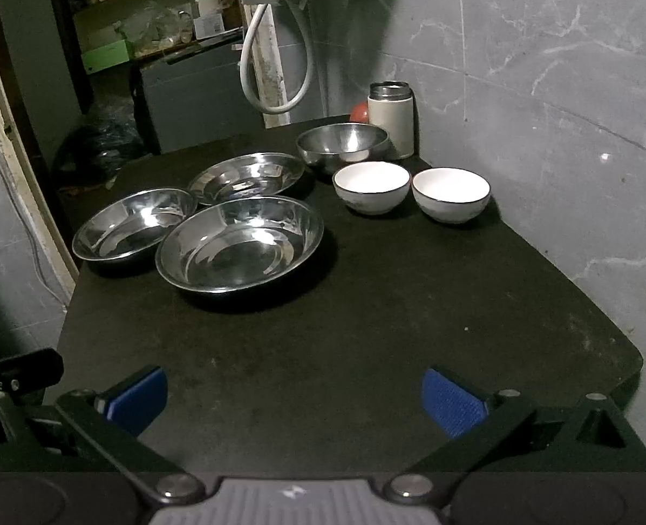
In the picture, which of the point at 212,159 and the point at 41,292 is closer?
the point at 212,159

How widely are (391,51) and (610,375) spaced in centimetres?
53.5

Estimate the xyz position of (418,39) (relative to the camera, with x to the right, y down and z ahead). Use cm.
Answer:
(13.3, -30.1, 47.3)

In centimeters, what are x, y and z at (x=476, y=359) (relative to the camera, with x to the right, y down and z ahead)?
(11.3, 7.0, 27.2)

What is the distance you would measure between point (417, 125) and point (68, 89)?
2007 millimetres

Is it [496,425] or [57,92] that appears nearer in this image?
[496,425]

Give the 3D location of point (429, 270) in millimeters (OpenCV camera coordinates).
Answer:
(98, 8, 361)

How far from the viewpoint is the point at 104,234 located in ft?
1.547

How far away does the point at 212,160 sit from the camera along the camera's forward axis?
652mm

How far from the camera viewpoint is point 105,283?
39.9cm

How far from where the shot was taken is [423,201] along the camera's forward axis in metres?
0.408

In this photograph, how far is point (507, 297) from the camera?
0.321 meters

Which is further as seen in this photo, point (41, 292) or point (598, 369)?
point (41, 292)

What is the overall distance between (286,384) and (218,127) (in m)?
1.211

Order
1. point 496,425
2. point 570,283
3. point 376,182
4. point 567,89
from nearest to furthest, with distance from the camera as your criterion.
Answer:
point 496,425, point 567,89, point 570,283, point 376,182

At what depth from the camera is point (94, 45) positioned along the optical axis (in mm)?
1670

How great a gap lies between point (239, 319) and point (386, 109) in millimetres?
370

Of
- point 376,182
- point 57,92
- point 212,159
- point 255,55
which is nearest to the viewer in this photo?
point 376,182

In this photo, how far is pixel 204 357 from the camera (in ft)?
0.986

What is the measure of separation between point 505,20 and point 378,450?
0.388 m

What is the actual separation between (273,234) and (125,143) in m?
1.635

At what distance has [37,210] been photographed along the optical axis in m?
0.913

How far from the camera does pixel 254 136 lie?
730 millimetres
